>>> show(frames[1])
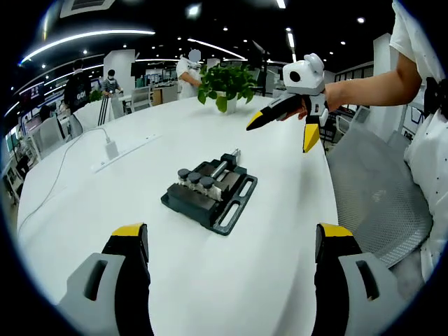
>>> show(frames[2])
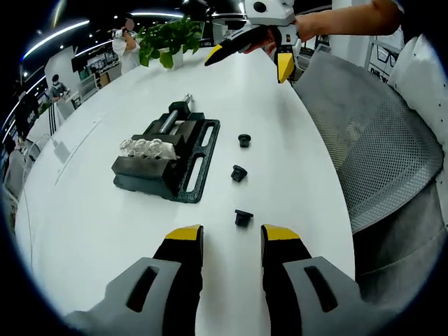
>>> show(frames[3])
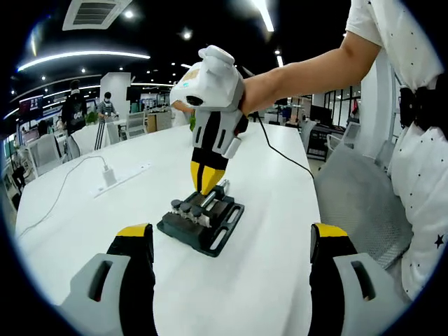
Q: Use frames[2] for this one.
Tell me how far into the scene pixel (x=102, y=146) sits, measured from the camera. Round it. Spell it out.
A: twenty-three centimetres
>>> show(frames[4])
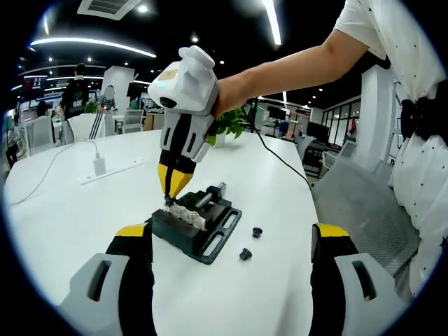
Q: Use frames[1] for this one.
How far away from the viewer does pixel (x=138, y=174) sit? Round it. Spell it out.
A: thirty centimetres
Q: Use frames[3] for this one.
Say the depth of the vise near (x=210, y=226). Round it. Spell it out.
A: twenty-four centimetres
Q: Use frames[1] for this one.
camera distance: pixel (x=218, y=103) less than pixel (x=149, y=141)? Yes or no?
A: no
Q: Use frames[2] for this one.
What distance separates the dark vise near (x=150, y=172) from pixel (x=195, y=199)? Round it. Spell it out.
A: six centimetres
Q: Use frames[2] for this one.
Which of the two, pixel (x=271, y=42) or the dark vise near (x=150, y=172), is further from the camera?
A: pixel (x=271, y=42)
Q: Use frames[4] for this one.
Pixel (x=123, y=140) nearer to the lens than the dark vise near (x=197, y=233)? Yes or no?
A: no
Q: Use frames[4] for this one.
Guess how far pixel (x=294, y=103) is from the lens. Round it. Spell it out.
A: five hundred ninety-three centimetres
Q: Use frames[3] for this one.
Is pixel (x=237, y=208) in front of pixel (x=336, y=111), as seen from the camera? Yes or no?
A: yes
